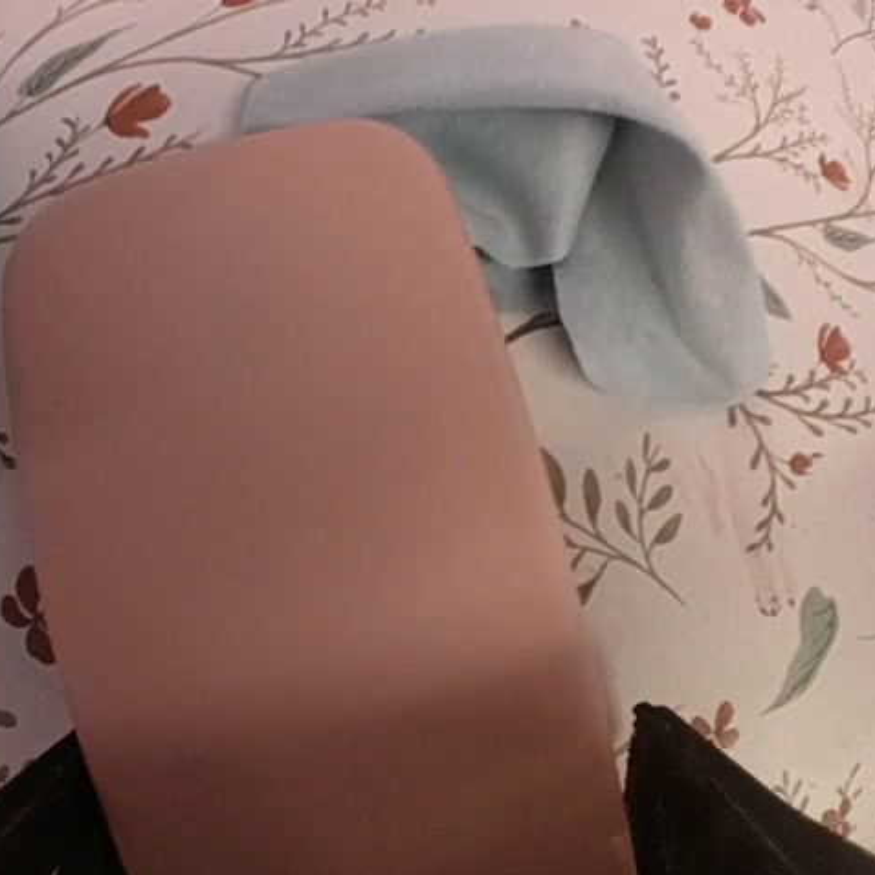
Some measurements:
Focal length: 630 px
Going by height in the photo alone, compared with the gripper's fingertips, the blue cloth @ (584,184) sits higher.
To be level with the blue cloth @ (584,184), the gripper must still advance 5 centimetres.
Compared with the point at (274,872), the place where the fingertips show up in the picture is higher.
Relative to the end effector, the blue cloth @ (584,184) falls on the right.
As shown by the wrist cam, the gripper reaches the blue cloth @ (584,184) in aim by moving up.
